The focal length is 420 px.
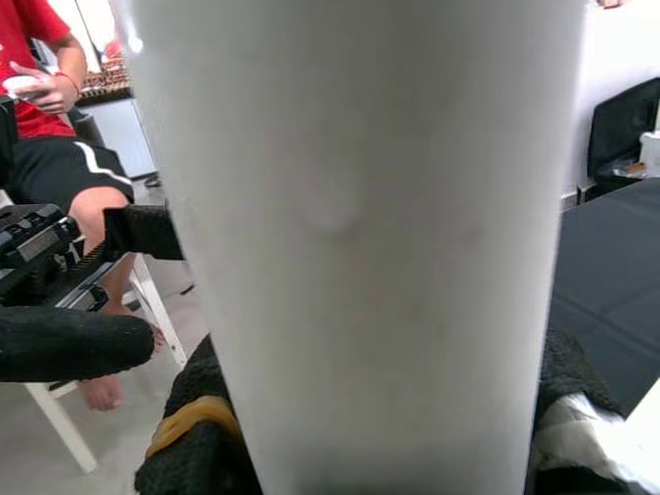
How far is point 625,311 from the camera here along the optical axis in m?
0.312

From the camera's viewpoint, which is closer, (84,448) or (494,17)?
(494,17)

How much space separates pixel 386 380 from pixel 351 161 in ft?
0.104

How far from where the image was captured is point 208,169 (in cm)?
5.4

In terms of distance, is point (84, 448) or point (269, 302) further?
point (84, 448)

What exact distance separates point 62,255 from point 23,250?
0.016 metres

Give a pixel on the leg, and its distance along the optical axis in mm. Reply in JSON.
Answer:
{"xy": [361, 238], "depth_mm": 54}

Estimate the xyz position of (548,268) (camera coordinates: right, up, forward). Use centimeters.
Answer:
(3.3, -0.4, 6.5)

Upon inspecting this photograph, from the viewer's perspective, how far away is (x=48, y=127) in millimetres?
947

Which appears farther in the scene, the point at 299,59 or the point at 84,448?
the point at 84,448

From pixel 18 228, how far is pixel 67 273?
2.4 cm

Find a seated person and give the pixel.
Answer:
(40, 104)

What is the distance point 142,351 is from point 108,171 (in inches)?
36.44

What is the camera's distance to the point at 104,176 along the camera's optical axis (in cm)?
91.0

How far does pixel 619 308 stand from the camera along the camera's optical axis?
12.40 inches

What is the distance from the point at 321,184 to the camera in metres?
0.052

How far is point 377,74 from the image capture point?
0.053m

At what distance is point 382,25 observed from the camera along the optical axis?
0.051m

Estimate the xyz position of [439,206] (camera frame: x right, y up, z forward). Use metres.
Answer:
(0.014, 0.005, 0.053)
